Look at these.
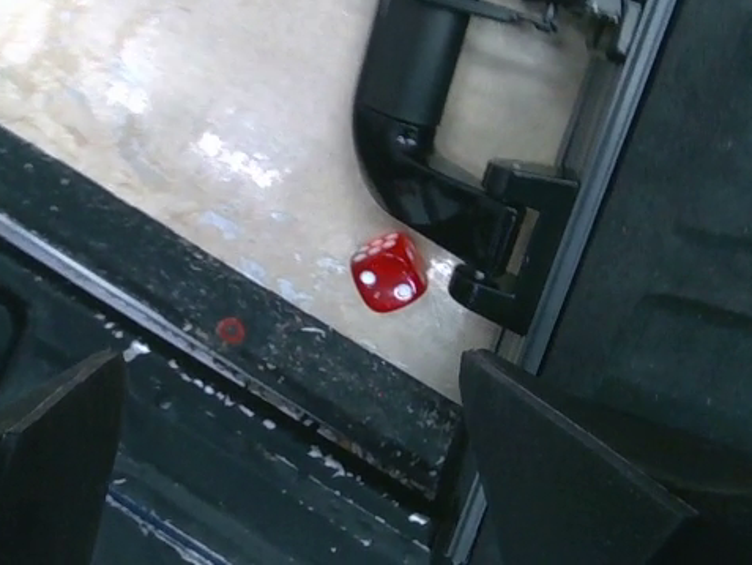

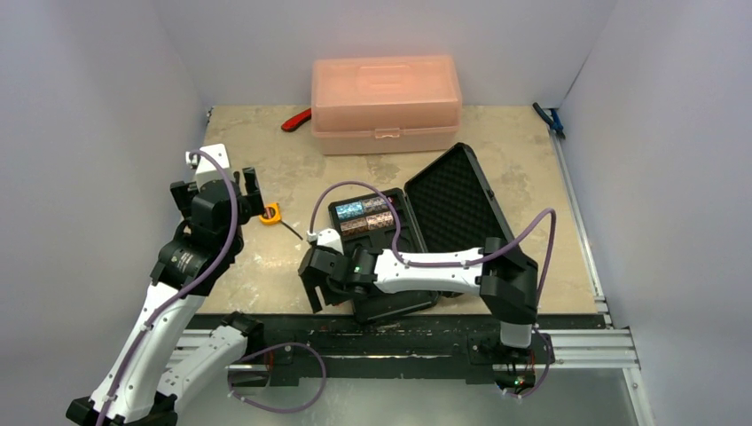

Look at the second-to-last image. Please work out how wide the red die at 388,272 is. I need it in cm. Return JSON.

{"value_cm": 2.0}

